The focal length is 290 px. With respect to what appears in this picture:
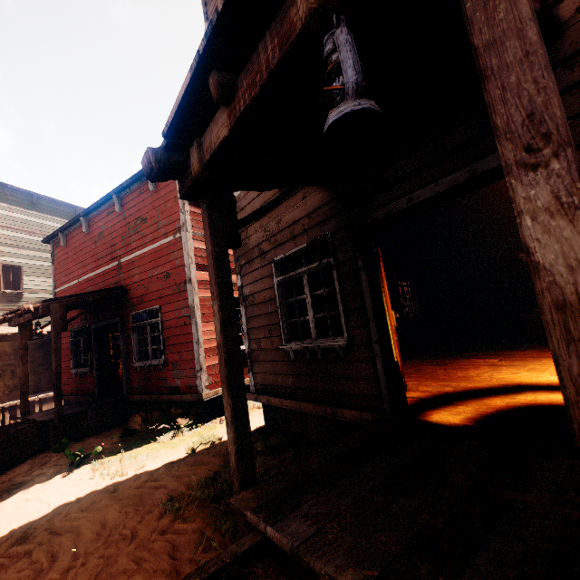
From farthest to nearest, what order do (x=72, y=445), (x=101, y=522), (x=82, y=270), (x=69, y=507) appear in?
(x=82, y=270) > (x=72, y=445) > (x=69, y=507) > (x=101, y=522)

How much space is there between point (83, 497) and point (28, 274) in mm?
14879

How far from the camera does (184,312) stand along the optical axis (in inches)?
286

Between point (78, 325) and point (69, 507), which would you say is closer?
point (69, 507)

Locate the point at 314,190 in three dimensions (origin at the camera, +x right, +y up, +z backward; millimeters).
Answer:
(346, 1432, -4184)

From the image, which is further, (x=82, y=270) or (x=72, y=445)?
(x=82, y=270)

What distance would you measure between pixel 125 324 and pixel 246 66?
28.8 feet

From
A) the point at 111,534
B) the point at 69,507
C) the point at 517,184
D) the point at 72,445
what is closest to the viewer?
the point at 517,184

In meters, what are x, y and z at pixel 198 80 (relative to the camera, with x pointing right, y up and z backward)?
(-0.54, 1.25, -1.72)

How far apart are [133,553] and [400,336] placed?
712cm

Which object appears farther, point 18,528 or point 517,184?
point 18,528

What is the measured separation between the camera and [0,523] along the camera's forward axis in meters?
3.93

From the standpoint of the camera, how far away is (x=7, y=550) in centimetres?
331

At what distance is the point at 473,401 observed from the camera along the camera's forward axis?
3.47m

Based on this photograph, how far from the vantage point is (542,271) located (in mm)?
808

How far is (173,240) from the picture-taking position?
758 centimetres

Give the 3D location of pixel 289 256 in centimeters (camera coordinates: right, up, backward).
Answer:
(-1, 55, -468)

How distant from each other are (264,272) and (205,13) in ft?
21.3

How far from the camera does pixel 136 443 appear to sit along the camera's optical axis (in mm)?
6066

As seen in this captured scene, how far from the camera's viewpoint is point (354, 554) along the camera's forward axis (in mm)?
1466

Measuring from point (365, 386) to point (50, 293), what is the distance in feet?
58.1

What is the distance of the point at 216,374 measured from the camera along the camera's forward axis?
7.25 m

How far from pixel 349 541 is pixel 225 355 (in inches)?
57.6
